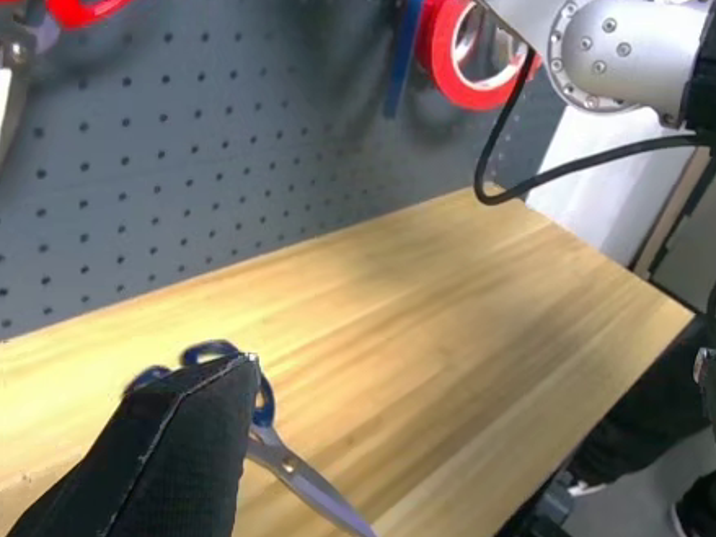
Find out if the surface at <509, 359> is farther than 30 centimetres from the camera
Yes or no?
yes
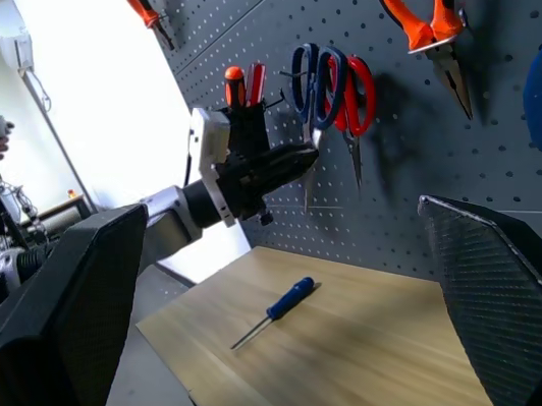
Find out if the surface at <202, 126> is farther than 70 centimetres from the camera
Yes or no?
no
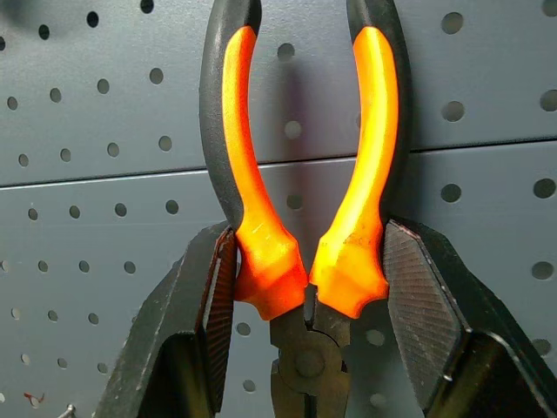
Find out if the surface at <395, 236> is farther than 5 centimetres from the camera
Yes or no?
yes
